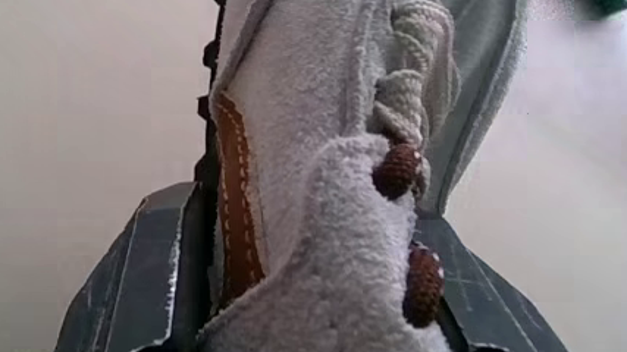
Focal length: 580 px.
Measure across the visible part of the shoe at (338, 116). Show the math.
Real size ≈ 4.2 cm
Edges: (209, 97), (480, 138)
Apparent size = √((480 - 209)² + (138 - 97)²) = 274 px
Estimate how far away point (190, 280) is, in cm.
6.9
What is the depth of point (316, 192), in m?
0.062
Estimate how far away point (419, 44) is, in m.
0.072
